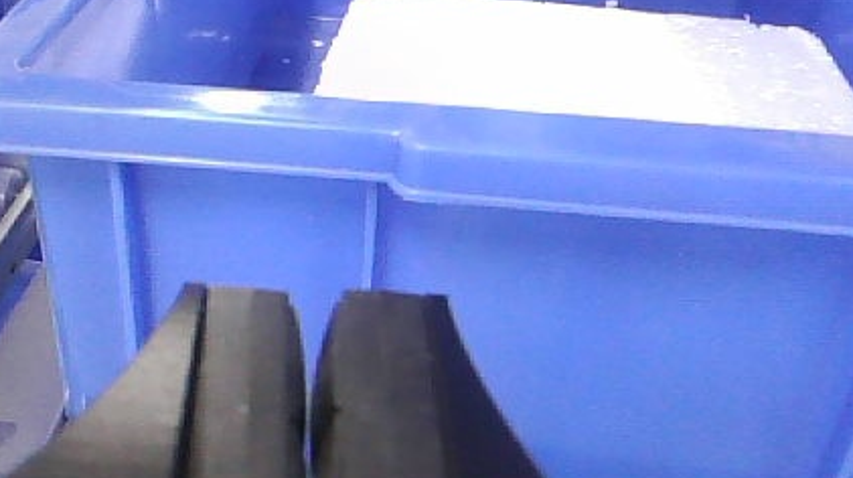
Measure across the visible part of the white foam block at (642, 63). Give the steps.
Actual size ≈ 24.1 cm
Opposite edges: (334, 41), (845, 79)
Apparent size = √((845 - 334)² + (79 - 41)²) = 512 px
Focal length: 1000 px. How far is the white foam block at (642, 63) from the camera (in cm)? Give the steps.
Distance = focal length × actual size / apparent size = 1000 × 24.1 / 512 = 47.1 cm
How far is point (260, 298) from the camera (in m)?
0.114
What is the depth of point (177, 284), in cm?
28.6
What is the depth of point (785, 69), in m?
0.479
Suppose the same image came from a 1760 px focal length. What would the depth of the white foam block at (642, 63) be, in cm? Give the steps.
Distance = focal length × actual size / apparent size = 1760 × 24.1 / 512 = 82.8 cm
